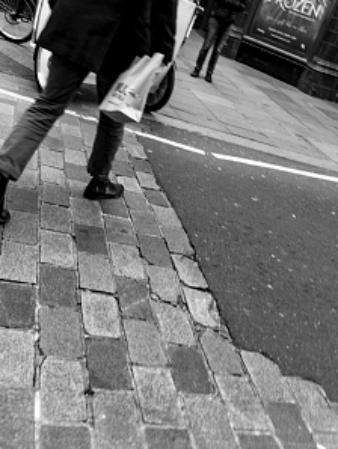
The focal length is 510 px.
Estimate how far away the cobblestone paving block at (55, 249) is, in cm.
272.9
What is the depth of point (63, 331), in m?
2.155
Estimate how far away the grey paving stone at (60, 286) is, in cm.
243.4
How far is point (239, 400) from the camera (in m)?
2.150
